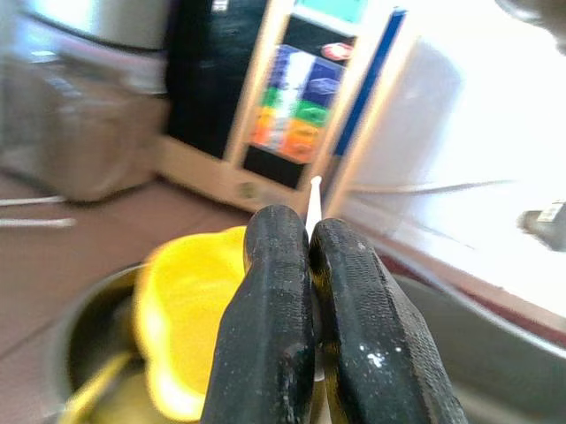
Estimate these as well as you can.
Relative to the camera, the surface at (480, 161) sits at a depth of 483 millimeters.
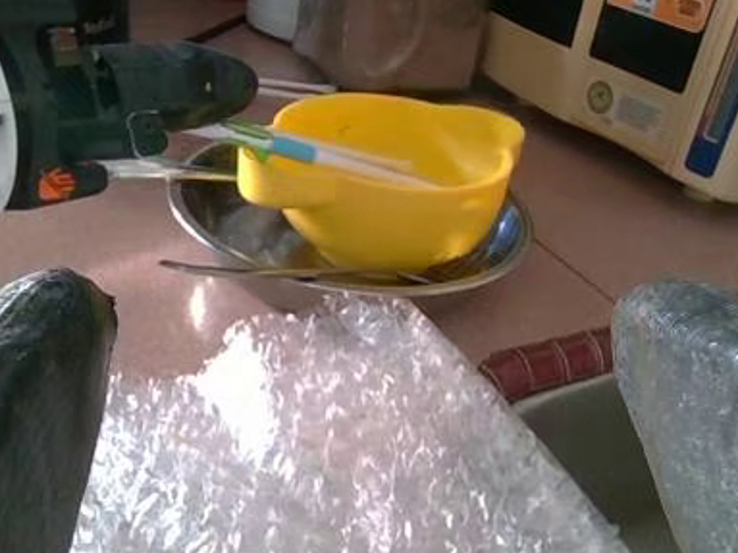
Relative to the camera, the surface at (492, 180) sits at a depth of 318 millimeters.
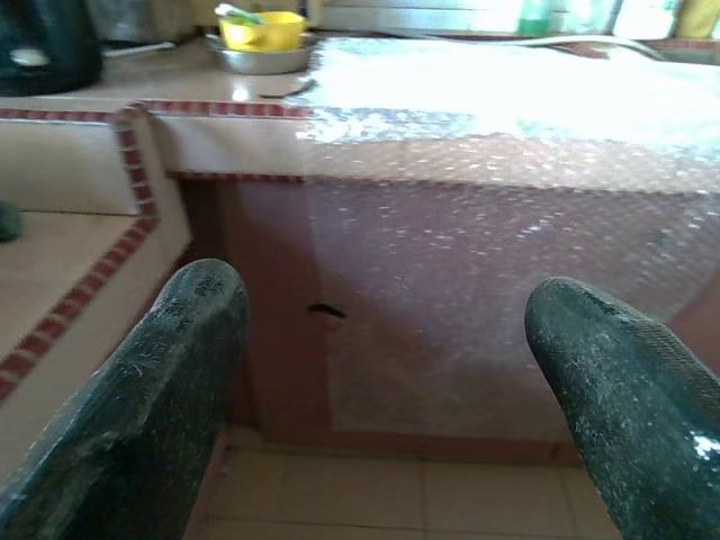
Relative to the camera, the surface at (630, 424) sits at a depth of 65 millimeters.
